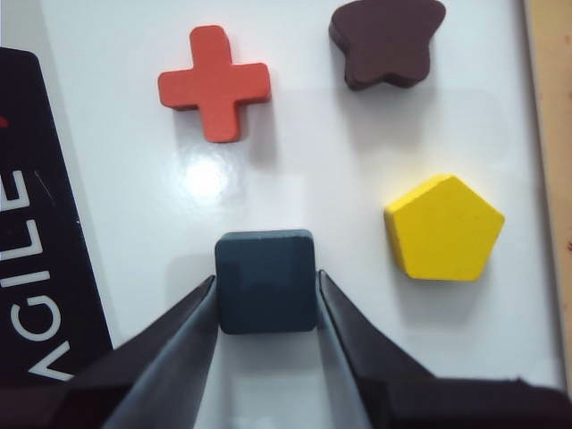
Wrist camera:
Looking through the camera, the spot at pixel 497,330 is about 15 centimetres away.
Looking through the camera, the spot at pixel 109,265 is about 16 centimetres away.
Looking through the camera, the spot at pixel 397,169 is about 15 centimetres away.
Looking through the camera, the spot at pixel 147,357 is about 7 centimetres away.
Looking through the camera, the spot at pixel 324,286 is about 11 centimetres away.
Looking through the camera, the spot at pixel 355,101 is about 15 centimetres away.
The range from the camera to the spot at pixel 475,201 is 14 centimetres.
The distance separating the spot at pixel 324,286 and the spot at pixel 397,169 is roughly 6 centimetres.
